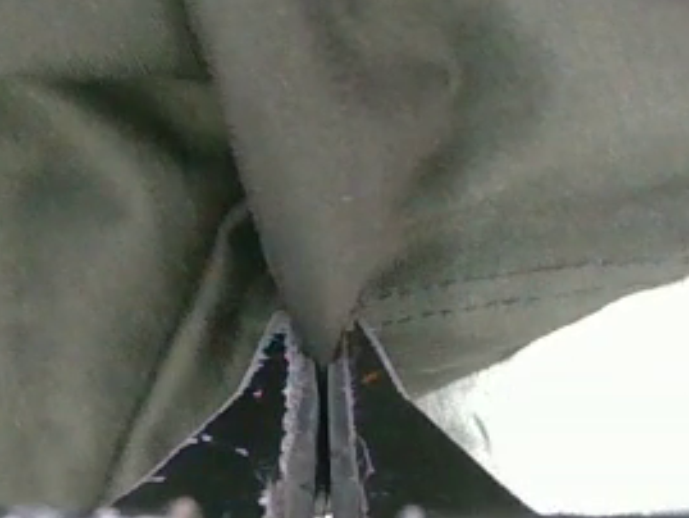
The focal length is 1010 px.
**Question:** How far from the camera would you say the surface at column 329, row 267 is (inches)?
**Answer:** 5.4 inches

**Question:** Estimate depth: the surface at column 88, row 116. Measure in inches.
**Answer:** 5.4 inches

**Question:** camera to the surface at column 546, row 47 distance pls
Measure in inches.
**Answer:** 5.4 inches

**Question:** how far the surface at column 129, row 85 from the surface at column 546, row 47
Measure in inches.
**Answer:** 2.3 inches

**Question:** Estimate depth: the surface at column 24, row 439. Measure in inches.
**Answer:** 5.7 inches

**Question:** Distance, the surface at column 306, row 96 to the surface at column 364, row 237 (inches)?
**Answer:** 0.8 inches

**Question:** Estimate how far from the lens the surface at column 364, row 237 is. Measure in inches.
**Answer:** 5.5 inches

